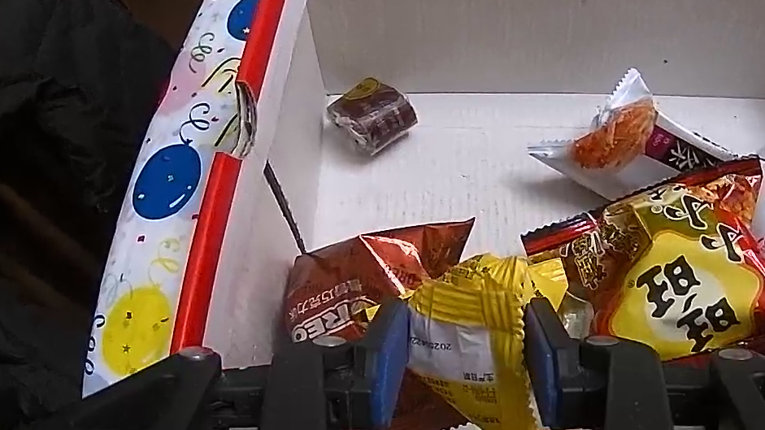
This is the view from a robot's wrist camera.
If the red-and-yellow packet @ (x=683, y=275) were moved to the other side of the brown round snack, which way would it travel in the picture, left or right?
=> Left
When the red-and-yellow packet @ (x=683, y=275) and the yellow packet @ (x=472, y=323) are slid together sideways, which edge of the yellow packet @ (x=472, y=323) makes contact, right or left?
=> Right
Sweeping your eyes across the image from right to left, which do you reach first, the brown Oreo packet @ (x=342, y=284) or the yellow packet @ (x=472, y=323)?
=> The yellow packet
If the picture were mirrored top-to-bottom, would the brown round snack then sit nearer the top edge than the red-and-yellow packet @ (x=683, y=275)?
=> No
